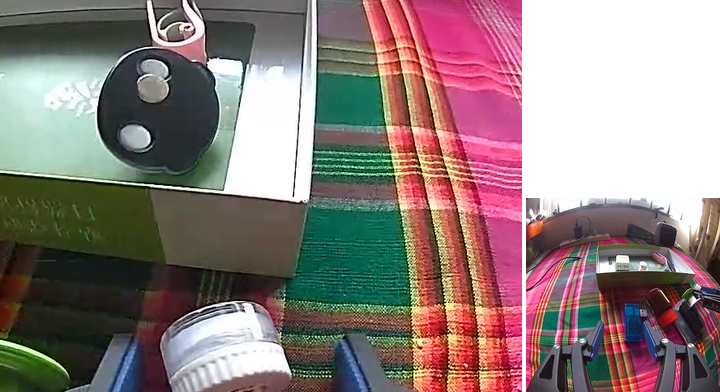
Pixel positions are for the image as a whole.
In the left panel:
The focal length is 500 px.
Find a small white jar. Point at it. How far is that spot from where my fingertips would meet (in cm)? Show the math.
Where the fingertips would meet: at (238, 359), depth ≈ 12.9 cm
Small white jar: at (226, 358), depth ≈ 10.2 cm
Ahead = object depth - fingertip depth = 10.2 - 12.9 = -2.7 cm
Right of the fingertips ≈ -0.3 cm
Down from the fingertips ≈ -0.8 cm
Straight-line distance = √(ahead² + right² + down²) = √((-2.7)² + (-0.3)² + (-0.8)²) = 2.8 cm
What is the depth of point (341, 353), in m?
0.11
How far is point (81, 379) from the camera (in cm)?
12.5
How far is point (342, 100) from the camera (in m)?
0.20
